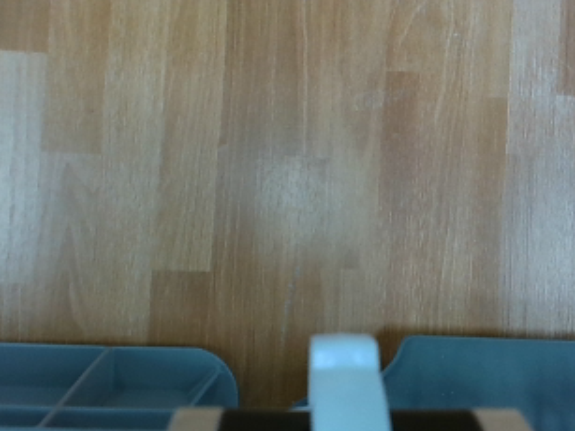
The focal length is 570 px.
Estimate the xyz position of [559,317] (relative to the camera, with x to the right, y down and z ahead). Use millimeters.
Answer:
(140, 53, 296)

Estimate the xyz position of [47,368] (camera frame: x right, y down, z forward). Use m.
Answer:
(-0.104, 0.066, 0.252)

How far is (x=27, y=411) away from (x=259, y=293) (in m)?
0.127

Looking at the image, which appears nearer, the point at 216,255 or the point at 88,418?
the point at 88,418

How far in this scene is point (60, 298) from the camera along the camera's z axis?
0.268 metres

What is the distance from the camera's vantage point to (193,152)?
276 mm

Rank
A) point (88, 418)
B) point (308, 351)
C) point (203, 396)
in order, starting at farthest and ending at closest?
1. point (308, 351)
2. point (203, 396)
3. point (88, 418)

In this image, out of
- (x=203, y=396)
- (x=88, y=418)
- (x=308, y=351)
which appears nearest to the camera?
(x=88, y=418)

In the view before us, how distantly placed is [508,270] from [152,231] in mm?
180

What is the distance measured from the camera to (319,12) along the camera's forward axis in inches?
11.21

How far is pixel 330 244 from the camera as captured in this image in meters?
0.283

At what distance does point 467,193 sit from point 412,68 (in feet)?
0.228

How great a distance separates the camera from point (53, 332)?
0.875 feet

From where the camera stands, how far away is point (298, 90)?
28.3 centimetres

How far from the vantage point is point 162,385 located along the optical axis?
259mm

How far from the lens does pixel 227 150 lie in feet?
0.913

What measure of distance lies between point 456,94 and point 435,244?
77mm

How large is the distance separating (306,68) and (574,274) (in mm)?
174

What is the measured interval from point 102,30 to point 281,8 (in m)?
0.086

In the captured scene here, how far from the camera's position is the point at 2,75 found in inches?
10.52

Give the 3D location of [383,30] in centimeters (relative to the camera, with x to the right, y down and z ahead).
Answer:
(4.8, -9.3, 28.8)

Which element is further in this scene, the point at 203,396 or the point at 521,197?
the point at 521,197
